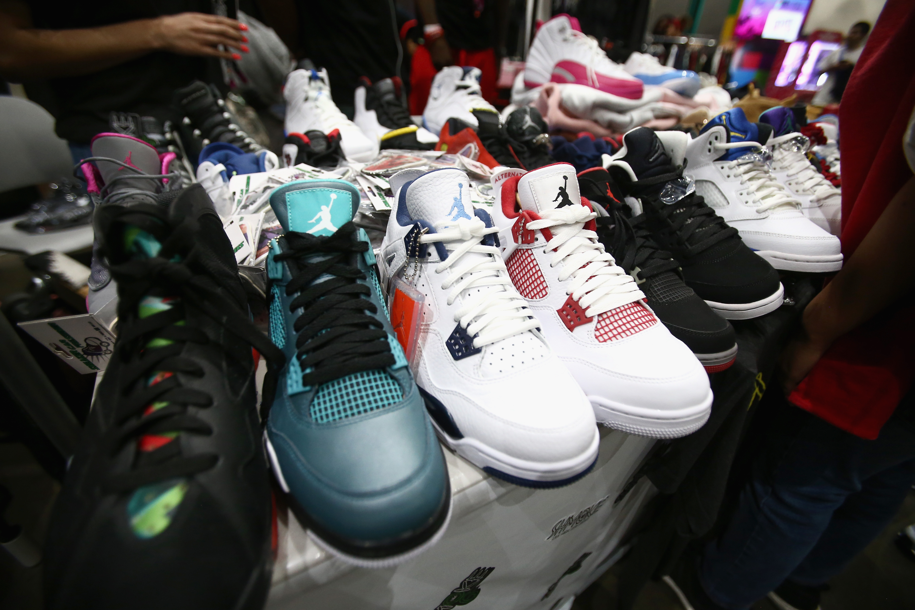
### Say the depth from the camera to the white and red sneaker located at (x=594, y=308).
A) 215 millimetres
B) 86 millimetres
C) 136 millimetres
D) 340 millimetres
D

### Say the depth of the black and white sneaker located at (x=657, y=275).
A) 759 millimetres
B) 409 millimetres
B

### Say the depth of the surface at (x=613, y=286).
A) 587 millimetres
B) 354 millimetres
B

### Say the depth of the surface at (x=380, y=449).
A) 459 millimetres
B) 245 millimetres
B

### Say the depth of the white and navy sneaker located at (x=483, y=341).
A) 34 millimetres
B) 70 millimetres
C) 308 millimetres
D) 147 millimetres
C

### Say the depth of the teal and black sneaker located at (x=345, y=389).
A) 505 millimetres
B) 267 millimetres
B

